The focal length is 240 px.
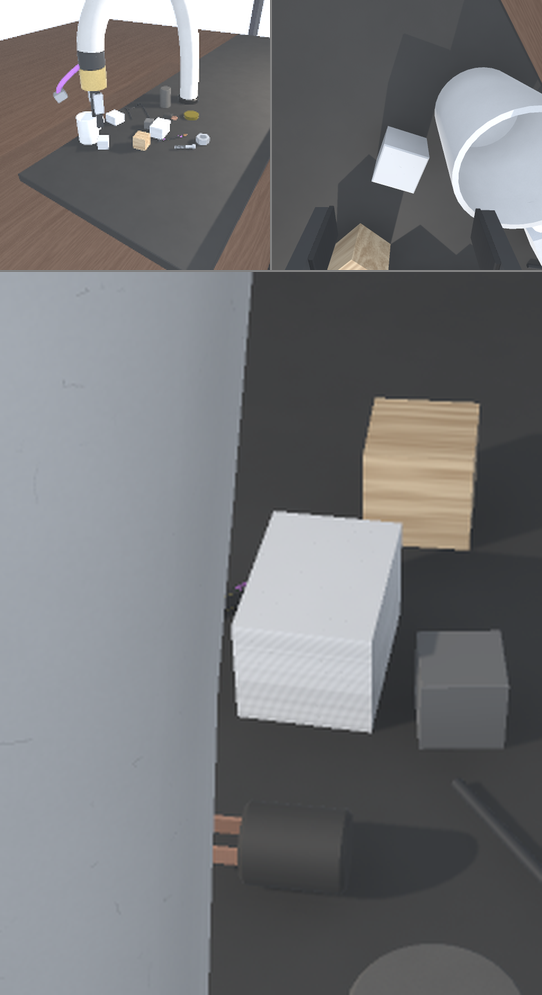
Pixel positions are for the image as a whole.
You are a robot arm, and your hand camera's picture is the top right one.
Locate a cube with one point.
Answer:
(359, 259)

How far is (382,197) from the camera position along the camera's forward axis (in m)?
0.237

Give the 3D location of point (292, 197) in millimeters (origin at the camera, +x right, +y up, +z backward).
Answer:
(-113, -62, -238)

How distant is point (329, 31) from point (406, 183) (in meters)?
0.125

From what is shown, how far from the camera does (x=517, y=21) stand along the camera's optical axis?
2.645 ft

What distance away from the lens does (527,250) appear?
0.868ft

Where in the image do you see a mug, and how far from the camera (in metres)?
[501, 152], 0.190 metres

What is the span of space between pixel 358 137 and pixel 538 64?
86.4 cm

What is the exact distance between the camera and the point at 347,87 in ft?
0.626

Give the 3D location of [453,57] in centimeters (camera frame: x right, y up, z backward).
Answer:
(3.4, 5.8, -18.0)

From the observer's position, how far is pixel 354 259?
21.5 cm

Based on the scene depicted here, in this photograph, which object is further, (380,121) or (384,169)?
(380,121)

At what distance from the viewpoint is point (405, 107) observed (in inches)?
7.76

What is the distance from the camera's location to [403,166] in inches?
7.10

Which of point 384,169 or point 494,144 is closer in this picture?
point 384,169

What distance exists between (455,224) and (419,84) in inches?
5.87

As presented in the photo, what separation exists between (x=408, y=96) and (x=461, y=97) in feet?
0.189

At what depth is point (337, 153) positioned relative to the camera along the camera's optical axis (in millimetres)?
216

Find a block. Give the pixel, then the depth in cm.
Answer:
(401, 160), 17.8 cm
